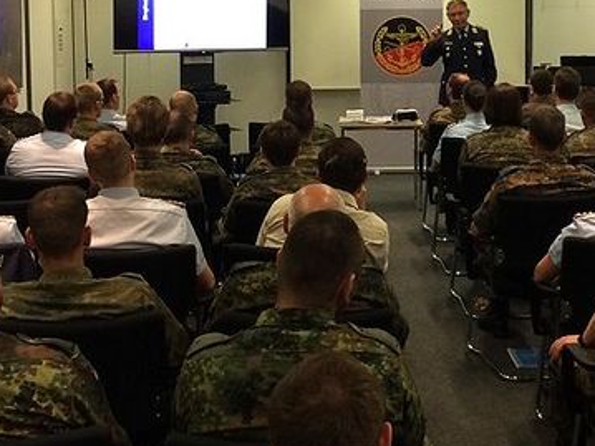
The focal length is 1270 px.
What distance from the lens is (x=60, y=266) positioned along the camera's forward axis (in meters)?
3.60

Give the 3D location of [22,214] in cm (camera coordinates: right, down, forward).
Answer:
(-117, -4, 555)

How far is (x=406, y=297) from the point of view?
7431 millimetres

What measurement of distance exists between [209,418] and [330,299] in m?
0.41

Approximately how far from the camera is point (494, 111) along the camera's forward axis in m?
7.47

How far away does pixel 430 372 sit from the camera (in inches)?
235

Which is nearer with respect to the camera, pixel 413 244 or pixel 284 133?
pixel 284 133

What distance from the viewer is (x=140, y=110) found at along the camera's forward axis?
659 centimetres

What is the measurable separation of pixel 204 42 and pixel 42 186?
6.33 metres

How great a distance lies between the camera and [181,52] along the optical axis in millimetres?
12572

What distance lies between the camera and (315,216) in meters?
3.10

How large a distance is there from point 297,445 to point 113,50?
11.3m

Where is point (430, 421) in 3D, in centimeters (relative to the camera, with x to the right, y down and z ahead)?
(55, 82, 525)

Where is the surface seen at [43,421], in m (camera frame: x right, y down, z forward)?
(-0.53, 0.42, 2.74)

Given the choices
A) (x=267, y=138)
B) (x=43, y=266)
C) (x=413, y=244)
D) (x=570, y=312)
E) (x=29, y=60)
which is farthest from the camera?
(x=29, y=60)

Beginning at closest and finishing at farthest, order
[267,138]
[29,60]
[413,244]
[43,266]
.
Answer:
[43,266], [267,138], [413,244], [29,60]

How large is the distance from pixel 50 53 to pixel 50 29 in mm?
255

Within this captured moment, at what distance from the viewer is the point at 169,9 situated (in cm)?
1250

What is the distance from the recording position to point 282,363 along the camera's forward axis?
9.02 feet

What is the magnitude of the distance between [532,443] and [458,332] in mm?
1682

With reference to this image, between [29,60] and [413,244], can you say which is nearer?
[413,244]

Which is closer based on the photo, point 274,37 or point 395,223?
point 395,223

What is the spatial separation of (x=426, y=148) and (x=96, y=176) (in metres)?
5.35
